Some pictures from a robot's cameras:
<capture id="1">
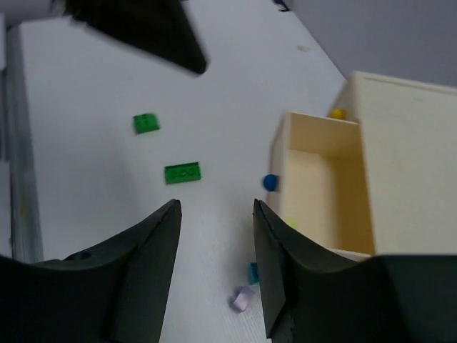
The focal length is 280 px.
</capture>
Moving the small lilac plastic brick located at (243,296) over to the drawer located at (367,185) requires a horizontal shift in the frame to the right.
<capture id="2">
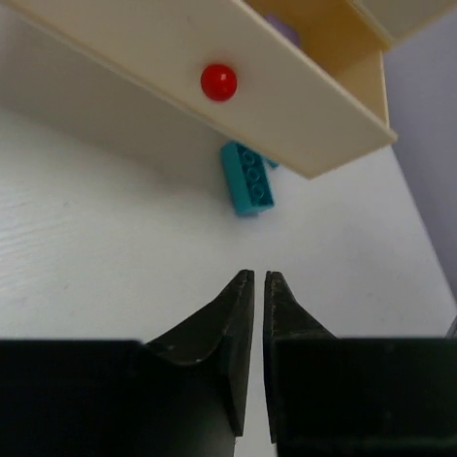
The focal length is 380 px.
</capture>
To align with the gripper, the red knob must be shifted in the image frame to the right.
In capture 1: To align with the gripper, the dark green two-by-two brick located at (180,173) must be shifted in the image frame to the right.
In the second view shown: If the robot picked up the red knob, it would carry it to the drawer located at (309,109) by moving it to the right in the frame.
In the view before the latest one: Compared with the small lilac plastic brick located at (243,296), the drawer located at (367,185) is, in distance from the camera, closer.
